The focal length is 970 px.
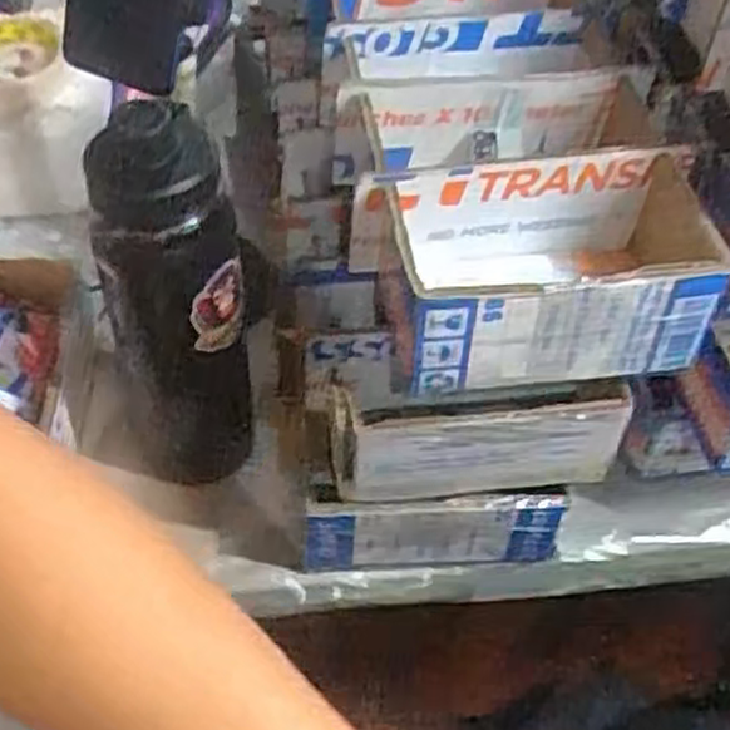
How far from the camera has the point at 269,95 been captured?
70.2 cm

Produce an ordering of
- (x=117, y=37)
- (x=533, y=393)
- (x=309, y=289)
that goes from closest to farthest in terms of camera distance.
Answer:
(x=533, y=393) < (x=309, y=289) < (x=117, y=37)

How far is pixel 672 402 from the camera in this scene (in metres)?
0.605

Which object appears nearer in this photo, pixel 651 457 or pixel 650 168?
pixel 650 168

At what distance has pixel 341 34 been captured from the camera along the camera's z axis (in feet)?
1.887

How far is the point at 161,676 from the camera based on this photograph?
1.037ft

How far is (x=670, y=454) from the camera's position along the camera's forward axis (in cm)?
64.4

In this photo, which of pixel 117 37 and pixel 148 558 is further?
pixel 117 37

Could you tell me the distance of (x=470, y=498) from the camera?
560 mm

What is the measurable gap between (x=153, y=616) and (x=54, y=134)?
54.9cm

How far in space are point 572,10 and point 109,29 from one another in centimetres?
36.3

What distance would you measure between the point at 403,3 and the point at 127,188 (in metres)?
0.280

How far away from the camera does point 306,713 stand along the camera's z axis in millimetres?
337

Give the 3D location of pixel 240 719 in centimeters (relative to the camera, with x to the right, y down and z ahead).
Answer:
(-4.2, 11.8, 32.1)

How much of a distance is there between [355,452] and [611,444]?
141 mm

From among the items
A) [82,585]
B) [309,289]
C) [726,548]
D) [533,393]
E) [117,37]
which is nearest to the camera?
[82,585]

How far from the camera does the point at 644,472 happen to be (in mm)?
657

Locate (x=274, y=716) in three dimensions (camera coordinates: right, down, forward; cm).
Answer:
(-3.1, 11.9, 32.7)

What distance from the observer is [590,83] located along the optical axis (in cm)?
55.6

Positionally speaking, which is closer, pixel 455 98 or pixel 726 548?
pixel 455 98

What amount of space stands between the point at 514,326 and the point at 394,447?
0.094 meters

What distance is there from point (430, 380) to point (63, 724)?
0.237 metres

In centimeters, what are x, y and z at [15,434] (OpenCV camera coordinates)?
(-11.6, 2.3, 31.5)
